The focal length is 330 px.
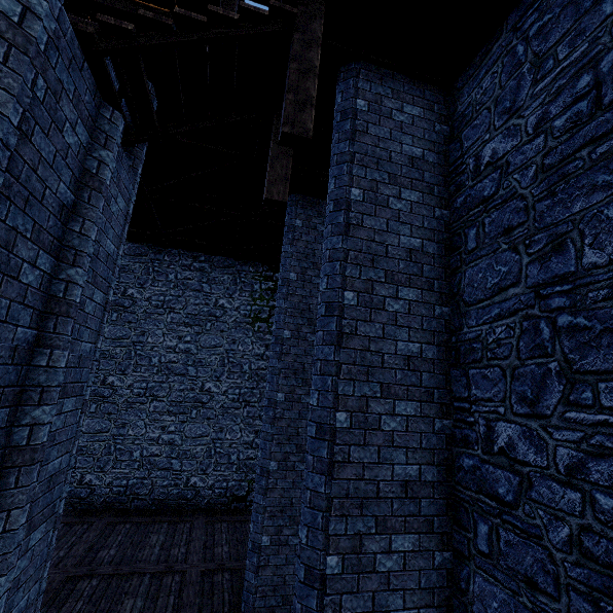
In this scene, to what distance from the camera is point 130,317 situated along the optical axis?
1296cm

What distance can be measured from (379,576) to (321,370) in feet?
7.66

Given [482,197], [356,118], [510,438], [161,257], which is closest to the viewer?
[510,438]

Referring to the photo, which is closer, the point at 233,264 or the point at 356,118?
the point at 356,118

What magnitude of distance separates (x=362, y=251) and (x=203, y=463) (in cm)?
1160

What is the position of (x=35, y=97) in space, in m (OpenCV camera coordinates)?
(-2.28, -1.76, 2.77)

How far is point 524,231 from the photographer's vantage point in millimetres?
3600

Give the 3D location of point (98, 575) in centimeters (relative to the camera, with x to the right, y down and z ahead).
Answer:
(-498, 644, 792)

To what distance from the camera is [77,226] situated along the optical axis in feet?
12.1

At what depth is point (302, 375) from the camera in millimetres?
8013

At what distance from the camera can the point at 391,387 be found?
416cm

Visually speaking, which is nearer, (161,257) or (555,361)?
(555,361)

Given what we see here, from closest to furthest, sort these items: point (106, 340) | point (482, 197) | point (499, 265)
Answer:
point (499, 265)
point (482, 197)
point (106, 340)

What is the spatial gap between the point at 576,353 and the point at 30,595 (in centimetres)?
657

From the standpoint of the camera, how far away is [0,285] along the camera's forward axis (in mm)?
2690

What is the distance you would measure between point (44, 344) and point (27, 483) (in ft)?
4.42

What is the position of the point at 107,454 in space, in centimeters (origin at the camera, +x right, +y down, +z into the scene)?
(-716, 532, 1189)

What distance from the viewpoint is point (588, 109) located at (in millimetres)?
3087

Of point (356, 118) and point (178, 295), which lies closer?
point (356, 118)

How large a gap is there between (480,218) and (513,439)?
2677 mm

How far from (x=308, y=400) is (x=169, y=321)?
312 inches

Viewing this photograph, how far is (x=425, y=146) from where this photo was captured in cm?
508

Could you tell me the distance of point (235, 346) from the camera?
13766 millimetres
